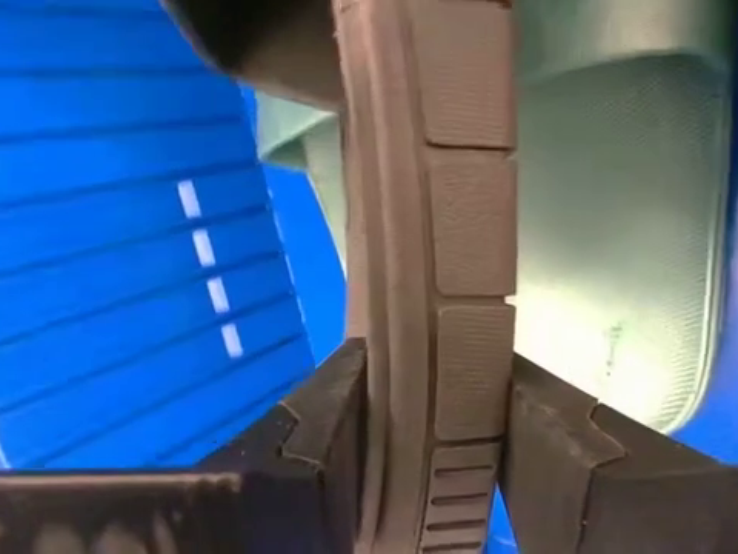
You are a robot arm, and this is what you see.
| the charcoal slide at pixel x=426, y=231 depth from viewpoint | 0.079 m |
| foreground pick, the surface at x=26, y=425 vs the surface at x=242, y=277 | the surface at x=26, y=425 |
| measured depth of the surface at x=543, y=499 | 0.074 m |
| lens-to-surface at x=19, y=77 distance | 0.253 m |
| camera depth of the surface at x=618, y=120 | 0.159 m |
